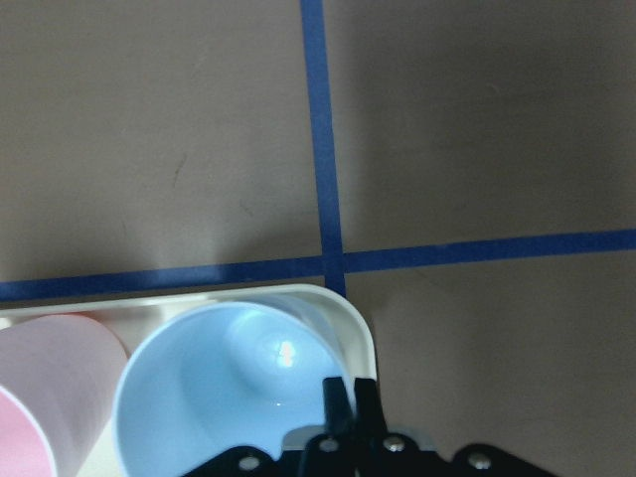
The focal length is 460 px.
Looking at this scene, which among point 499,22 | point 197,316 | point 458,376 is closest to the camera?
point 197,316

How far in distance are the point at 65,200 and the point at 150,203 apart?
4.1cm

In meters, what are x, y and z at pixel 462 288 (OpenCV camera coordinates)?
(0.069, 0.023, 0.224)

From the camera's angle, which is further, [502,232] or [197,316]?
[502,232]

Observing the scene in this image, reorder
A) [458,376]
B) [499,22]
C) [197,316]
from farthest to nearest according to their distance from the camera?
[458,376]
[499,22]
[197,316]

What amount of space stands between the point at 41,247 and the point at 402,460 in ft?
0.66

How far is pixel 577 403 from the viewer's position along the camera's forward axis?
23.1 centimetres

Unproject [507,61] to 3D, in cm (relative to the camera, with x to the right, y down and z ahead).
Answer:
(8.4, -8.1, 20.7)

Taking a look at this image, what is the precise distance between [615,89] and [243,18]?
0.561ft

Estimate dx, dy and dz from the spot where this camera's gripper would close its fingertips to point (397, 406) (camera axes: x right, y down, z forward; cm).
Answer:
(2.6, 2.7, 7.3)

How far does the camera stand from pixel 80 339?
0.663 ft

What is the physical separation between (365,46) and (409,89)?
28mm

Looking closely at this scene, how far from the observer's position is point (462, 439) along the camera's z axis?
0.773ft

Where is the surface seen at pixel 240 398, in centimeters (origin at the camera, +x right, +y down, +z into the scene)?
(-3.7, 7.3, 21.3)

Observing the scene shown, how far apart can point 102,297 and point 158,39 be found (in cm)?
12.6

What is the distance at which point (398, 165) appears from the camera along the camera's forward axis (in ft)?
0.71

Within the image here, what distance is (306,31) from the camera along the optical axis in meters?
0.21

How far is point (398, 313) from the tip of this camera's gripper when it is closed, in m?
0.07

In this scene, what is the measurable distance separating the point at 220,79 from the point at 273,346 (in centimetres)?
12.6

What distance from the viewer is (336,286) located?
225 mm

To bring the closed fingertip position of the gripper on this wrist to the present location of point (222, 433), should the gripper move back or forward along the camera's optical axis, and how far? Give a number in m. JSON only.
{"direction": "forward", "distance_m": 0.038}

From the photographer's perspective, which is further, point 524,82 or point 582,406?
point 582,406

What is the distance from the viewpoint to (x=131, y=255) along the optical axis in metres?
0.22

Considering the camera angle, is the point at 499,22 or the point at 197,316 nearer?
the point at 197,316

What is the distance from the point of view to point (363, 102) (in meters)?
0.21

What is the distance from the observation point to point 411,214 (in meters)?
0.22

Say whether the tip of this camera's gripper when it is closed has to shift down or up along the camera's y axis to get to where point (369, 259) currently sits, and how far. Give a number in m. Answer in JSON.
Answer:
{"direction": "up", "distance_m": 0.048}
